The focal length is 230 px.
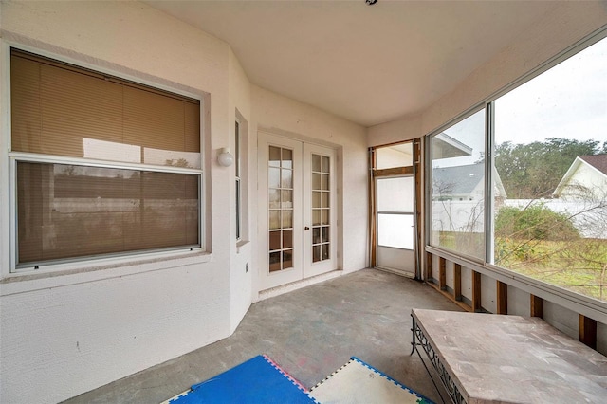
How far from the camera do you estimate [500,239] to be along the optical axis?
2.38m

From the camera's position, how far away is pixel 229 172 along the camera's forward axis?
2.31 m

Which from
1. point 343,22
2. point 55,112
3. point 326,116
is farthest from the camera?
point 326,116

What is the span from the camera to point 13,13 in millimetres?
1401

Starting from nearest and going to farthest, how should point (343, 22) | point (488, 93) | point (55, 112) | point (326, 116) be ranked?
point (55, 112) < point (343, 22) < point (488, 93) < point (326, 116)

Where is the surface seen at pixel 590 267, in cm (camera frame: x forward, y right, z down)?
(158, 199, 46)

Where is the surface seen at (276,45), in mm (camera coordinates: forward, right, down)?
(2303, -274, -1581)

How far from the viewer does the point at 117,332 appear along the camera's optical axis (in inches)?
68.2

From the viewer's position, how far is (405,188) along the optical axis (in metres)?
4.36

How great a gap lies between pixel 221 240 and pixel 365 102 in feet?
9.77

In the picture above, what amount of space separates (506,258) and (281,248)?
270 centimetres

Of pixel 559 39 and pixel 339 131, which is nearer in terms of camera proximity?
pixel 559 39

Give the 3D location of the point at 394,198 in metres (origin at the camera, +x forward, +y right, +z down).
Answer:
(4.53, 1.81, -0.07)

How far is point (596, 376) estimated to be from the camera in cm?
125

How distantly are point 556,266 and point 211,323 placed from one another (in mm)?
2985

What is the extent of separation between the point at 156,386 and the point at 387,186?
4415mm

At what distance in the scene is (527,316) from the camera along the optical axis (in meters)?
2.05

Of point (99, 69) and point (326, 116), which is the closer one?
point (99, 69)

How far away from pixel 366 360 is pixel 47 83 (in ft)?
10.6

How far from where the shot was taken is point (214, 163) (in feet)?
7.22

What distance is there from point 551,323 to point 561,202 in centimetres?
99

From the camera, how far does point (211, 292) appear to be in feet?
7.13

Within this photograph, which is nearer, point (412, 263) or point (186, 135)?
point (186, 135)
